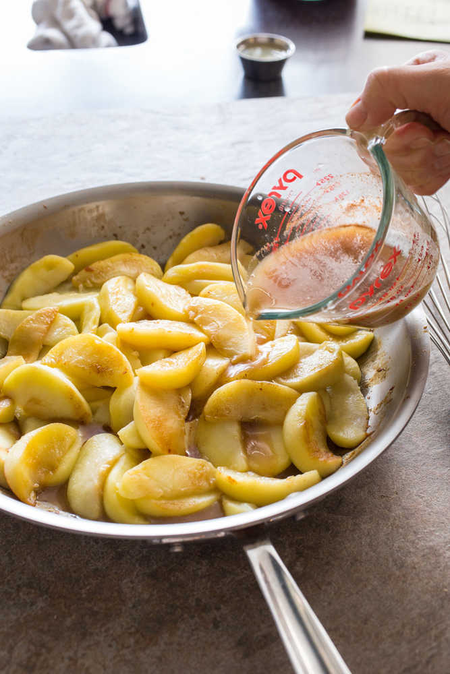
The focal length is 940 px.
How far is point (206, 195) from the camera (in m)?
0.740
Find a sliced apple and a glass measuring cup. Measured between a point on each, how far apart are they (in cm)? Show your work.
Sliced apple: at (262, 485), depth ≈ 54.8 cm
Glass measuring cup: at (334, 234), depth ≈ 58.6 cm
Offset in the image plane ≈ 15.9 cm
Depth offset = 58.6 - 54.8 = 3.8 cm
Distance = sqrt(offset in the image plane^2 + depth offset^2) = sqrt(15.9^2 + 3.8^2) = 16.3 cm
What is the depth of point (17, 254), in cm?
70.7
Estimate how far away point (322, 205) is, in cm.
62.0
